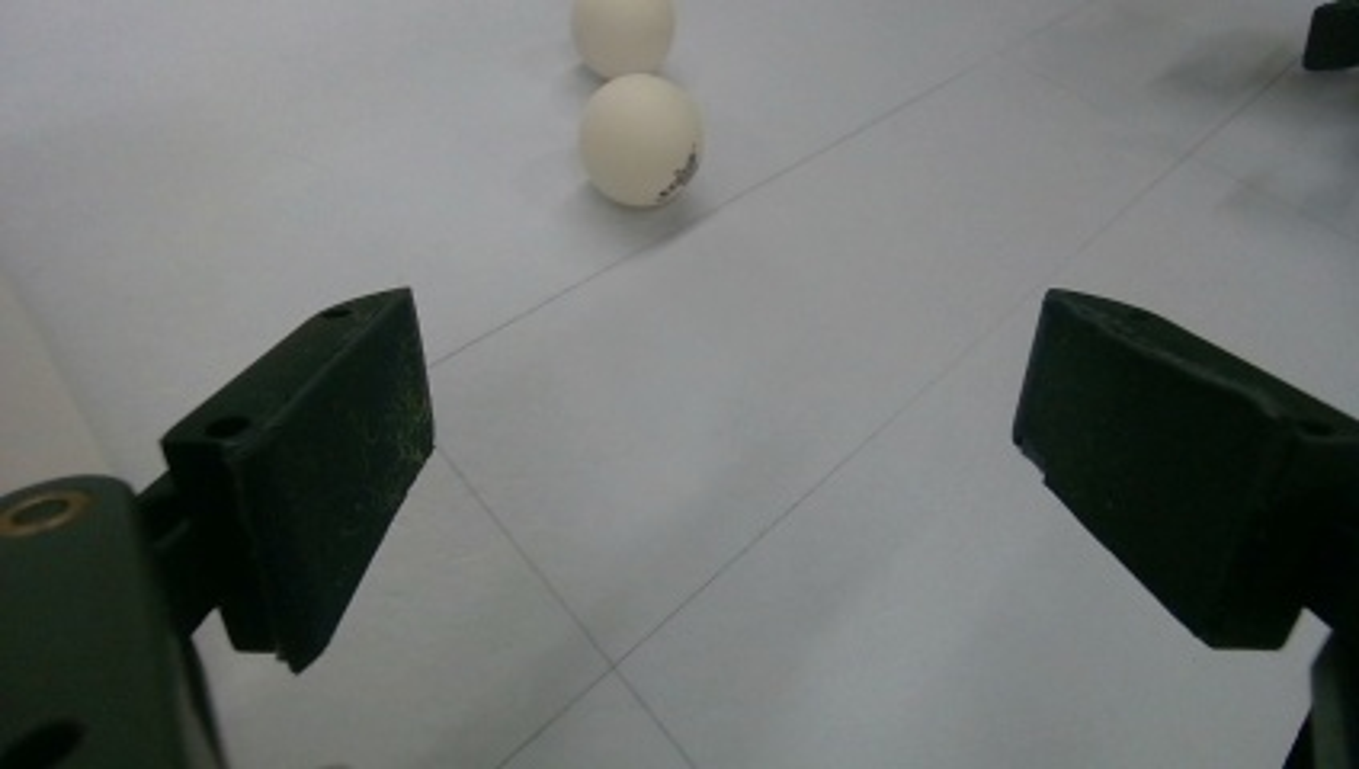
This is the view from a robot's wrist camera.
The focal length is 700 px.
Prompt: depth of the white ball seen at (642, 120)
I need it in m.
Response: 0.207 m

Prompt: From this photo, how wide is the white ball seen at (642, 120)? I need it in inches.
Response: 1.4 in

